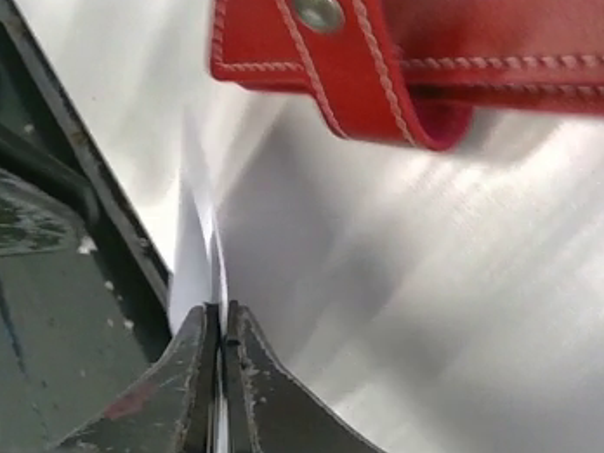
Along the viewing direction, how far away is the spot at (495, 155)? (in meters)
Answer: 0.127 metres
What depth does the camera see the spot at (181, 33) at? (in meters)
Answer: 0.192 metres
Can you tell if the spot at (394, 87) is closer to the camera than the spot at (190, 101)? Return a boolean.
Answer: true
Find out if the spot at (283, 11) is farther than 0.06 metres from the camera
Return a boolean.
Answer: true
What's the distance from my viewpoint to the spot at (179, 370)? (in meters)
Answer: 0.102 metres
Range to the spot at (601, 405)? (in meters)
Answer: 0.114 metres
